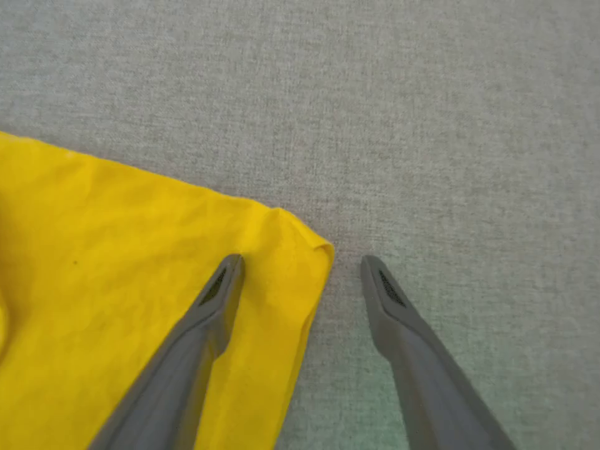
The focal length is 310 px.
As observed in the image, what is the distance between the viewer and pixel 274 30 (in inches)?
5.00

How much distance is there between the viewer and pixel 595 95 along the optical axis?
0.134 meters

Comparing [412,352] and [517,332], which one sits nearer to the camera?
[412,352]

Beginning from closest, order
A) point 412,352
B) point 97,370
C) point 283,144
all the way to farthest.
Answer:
point 412,352 < point 97,370 < point 283,144

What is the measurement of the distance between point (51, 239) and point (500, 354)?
15.2 centimetres

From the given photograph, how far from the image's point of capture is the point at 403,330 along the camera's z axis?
75 mm

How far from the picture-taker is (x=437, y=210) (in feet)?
0.364

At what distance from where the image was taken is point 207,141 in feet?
0.364

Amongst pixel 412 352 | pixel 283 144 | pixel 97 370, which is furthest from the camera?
pixel 283 144

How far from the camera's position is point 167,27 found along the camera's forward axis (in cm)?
12.4

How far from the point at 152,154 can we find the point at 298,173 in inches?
2.04

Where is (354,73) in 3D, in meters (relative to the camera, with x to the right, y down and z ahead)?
(0.022, -0.061, 0.124)

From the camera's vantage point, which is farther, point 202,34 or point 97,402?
point 202,34

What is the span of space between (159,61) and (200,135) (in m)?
0.037

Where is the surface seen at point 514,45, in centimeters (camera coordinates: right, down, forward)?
(9.9, -8.3, 13.7)

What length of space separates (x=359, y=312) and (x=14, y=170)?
0.124 metres

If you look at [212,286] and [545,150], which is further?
[545,150]

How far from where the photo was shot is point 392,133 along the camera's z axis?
0.118m

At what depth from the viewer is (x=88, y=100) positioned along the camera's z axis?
0.112 meters

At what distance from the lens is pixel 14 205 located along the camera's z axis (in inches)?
3.89

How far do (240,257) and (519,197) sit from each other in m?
0.106

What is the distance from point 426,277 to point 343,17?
115 millimetres

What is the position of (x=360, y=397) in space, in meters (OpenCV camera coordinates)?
(0.019, 0.054, 0.095)
